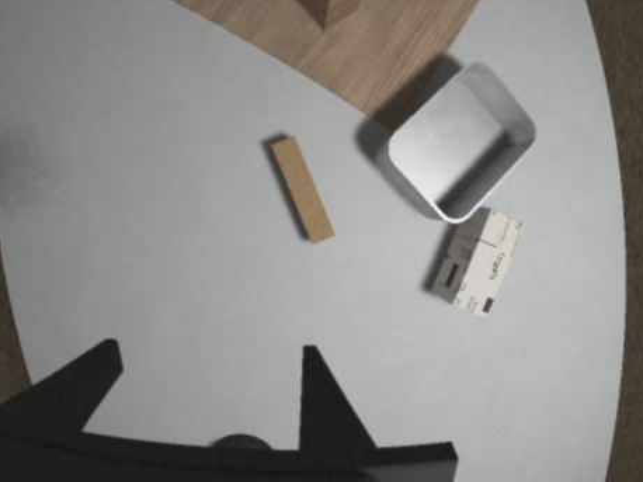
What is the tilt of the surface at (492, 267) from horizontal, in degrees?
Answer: Approx. 0 degrees
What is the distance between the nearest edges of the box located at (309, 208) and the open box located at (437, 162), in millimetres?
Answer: Approx. 74mm
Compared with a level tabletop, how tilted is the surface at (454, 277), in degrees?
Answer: Approx. 90 degrees
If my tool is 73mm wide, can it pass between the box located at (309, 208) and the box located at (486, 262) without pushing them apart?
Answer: Yes
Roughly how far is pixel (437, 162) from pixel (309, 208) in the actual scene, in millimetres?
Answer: Approx. 158mm
